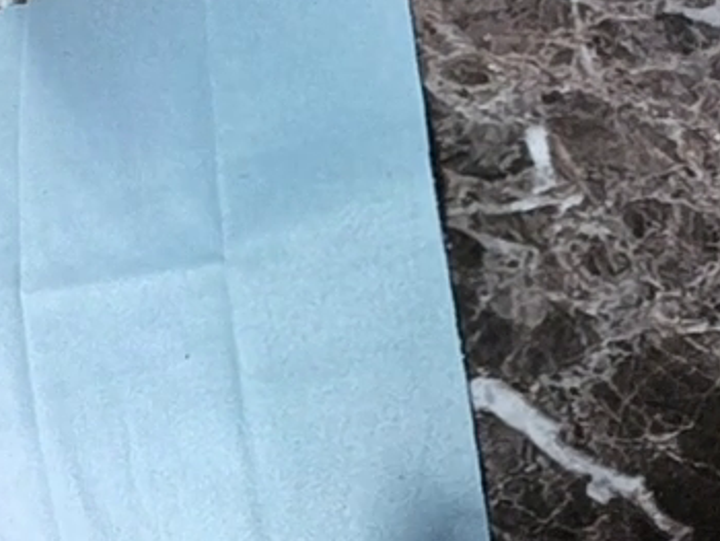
| distance camera to the spot at pixel <420, 441> (meters) | 0.117 |
| sensor-to-spot at pixel <118, 169> distance (meters) | 0.134 |
| depth to the spot at pixel <435, 19> (meters) | 0.121 |
| the spot at pixel <210, 7> observed depth (meters) | 0.132 |
| range to the spot at pixel <126, 507> (meters) | 0.130 |
| Distance (the spot at pixel <437, 455>, the spot at pixel <126, 507>) (meters) | 0.063 |
| direct distance the spot at pixel <435, 19>–the spot at pixel <301, 311> (meters) | 0.057 |
| 3D distance between the spot at pixel <210, 7> and the spot at pixel <420, 441> (meters) | 0.092 |
